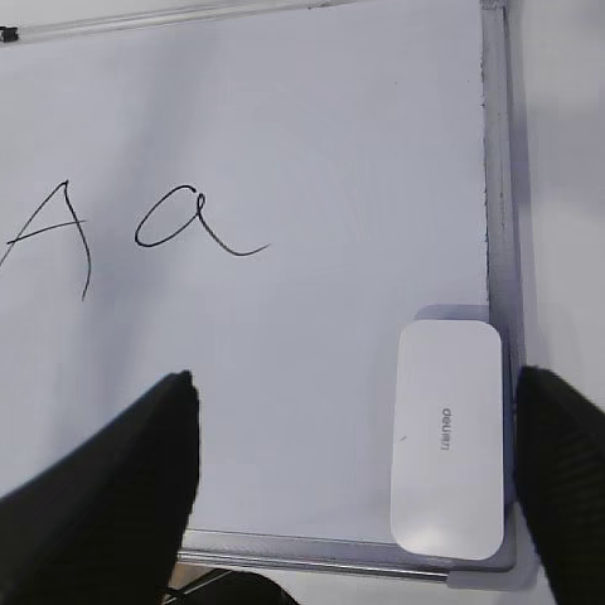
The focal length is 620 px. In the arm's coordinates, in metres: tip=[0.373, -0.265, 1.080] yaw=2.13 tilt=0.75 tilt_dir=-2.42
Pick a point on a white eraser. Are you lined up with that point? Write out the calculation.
White eraser: pixel (449, 435)
Spot straight below the gripper: (411, 453)
Offset right in the image ≈ 0.021 m
Offset up in the image ≈ 0.009 m
Image right, in the arm's axes = (cos(yaw), sin(yaw)) = (cos(2.13), sin(2.13)) = (-0.531, 0.848)
Image up, in the arm's axes = (-sin(yaw), cos(yaw)) = (-0.848, -0.531)
Move = offset right × image right + offset up × image up = 0.021 × (-0.531, 0.848) + 0.009 × (-0.848, -0.531) = (-0.019, 0.013) m
Target = tip + move = (0.373, -0.265) + (-0.019, 0.013) = (0.354, -0.252) m
Length of the move = √((-0.019)² + 0.013²) = 0.023 m
Lined up (within 0.02 m)? 0.023 ≥ 0.02, so no
